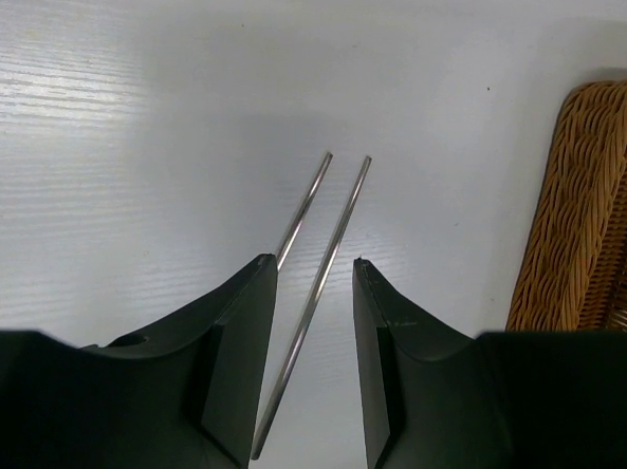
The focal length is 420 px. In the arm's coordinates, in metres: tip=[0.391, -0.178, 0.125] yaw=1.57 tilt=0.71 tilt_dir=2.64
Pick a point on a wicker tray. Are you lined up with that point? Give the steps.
Wicker tray: at (594, 263)
Going straight down, the gripper lands at: (247, 201)
Error right in the image: about 0.226 m
Error up in the image: about -0.050 m
Image right, in the arm's axes = (cos(yaw), sin(yaw)) = (cos(1.57), sin(1.57)) = (0.001, 1.000)
Image up, in the arm's axes = (-sin(yaw), cos(yaw)) = (-1.000, 0.001)
Move = error right * image right + error up * image up = 0.226 * (0.001, 1.000) + (-0.050) * (-1.000, 0.001) = (0.050, 0.226) m
Goal = tip + move = (0.391, -0.178) + (0.050, 0.226) = (0.441, 0.048) m
Length of the move = sqrt(0.050^2 + 0.226^2) = 0.231 m
Lined up (within 0.02 m)? 0.231 >= 0.02, so no
